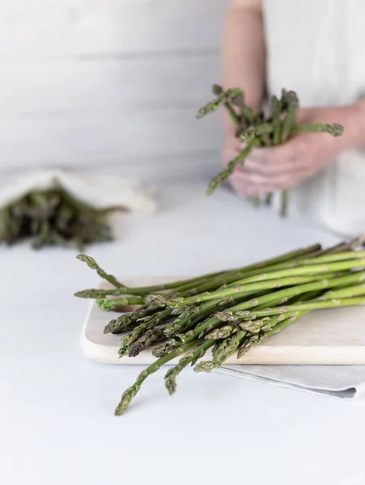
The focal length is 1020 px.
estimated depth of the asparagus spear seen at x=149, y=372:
33.6in
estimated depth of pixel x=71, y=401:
34.4in
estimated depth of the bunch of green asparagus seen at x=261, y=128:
43.4in
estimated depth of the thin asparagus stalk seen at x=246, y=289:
35.7in
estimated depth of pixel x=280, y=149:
44.8in
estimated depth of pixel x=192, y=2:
55.5in
